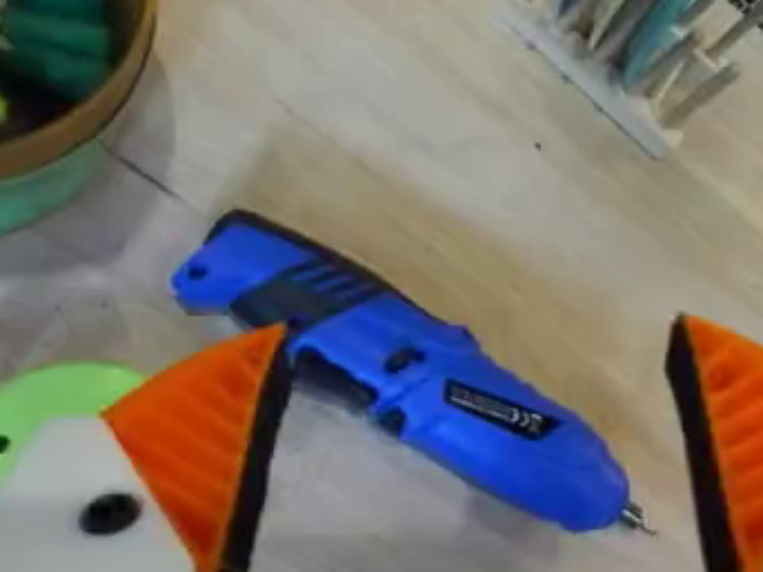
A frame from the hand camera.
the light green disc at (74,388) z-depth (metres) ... 0.28
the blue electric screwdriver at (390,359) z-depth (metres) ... 0.31
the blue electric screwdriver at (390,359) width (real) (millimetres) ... 49
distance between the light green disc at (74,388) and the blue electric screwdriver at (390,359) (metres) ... 0.11
